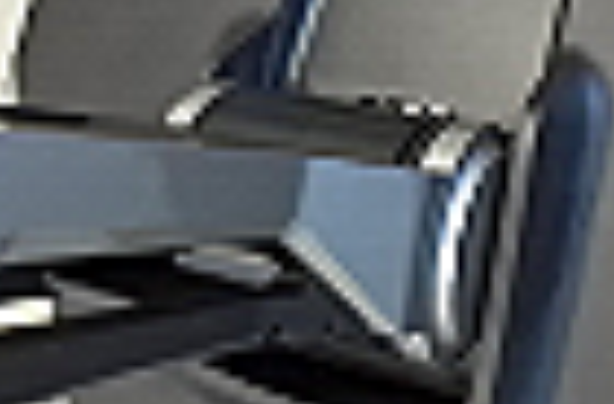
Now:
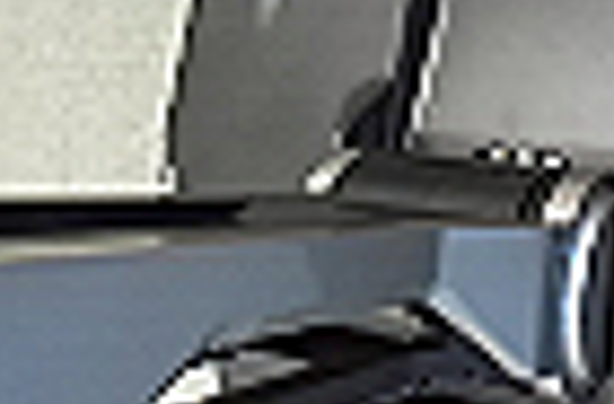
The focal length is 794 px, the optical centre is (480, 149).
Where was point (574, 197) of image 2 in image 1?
[458, 144]
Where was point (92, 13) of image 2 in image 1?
out of view
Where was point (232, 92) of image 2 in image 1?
[95, 15]
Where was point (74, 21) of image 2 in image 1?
out of view
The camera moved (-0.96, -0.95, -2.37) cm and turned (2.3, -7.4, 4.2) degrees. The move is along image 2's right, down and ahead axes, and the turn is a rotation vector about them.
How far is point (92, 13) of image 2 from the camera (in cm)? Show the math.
In image 1: out of view, so can't triangulate
Depth ≈ 116.1 cm
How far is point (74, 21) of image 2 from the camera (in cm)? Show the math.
In image 1: out of view, so can't triangulate
Depth ≈ 118.0 cm
